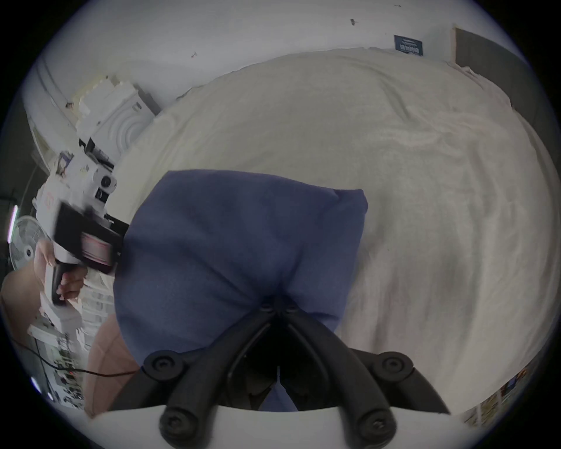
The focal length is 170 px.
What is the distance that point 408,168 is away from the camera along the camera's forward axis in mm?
117

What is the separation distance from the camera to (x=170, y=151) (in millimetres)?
282

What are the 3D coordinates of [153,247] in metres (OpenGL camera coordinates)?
(-0.132, -0.023, -0.138)

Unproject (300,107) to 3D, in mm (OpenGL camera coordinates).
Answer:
(29, 170, -201)

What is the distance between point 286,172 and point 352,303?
12.4 cm

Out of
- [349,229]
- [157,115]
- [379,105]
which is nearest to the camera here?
[349,229]

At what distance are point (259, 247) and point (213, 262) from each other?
41 millimetres

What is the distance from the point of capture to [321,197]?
0.12m

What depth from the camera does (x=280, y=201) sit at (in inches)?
5.03

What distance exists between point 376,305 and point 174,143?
0.44 metres

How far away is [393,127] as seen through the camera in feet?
0.46

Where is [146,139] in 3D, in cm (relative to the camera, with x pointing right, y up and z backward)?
(-58.8, 37.5, -50.5)

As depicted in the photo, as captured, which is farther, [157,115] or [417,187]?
[157,115]

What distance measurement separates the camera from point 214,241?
0.433 ft

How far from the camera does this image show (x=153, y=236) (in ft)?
0.46

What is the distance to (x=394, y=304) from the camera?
0.08 m

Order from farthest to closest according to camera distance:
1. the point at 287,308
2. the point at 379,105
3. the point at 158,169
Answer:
the point at 158,169
the point at 379,105
the point at 287,308

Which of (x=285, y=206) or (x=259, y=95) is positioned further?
(x=259, y=95)

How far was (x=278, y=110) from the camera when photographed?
214mm

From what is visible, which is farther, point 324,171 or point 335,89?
point 335,89

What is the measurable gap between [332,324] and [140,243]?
201 mm

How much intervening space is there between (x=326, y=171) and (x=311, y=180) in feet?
0.05

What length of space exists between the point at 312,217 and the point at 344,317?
73mm
